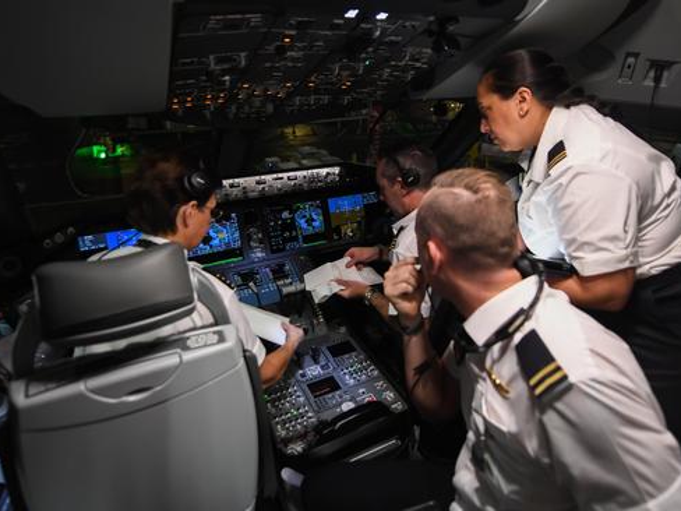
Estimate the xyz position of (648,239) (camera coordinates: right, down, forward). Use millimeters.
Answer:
(1089, -57, 1537)

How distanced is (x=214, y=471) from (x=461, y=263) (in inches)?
33.1

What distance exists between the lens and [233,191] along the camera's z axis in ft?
7.56

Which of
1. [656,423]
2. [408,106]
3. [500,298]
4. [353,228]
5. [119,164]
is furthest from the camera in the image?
[119,164]

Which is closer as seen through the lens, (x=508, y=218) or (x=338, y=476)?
(x=508, y=218)

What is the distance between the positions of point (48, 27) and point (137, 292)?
864 millimetres

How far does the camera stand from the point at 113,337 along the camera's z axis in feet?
2.96

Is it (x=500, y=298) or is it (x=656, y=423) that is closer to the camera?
(x=656, y=423)

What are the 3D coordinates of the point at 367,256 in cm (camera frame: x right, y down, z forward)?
(15, 0, 246)

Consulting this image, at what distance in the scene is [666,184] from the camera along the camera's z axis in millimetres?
1493

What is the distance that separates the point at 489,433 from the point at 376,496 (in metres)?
0.59

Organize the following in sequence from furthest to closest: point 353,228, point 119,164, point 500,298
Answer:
point 119,164 > point 353,228 > point 500,298

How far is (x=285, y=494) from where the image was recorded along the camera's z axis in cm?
171

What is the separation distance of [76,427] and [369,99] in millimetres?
2556

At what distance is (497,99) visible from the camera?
1.62 metres

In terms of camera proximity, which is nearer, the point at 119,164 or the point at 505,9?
the point at 505,9

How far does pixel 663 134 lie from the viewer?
2.43 meters

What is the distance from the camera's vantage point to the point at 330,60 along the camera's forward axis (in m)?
2.07

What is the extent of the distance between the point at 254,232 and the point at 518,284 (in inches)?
65.6

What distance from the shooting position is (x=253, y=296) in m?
2.32

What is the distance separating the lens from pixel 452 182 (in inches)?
39.1

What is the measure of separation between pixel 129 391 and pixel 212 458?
330 millimetres

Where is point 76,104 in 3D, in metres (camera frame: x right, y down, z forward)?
(-0.95, -0.54, 1.61)
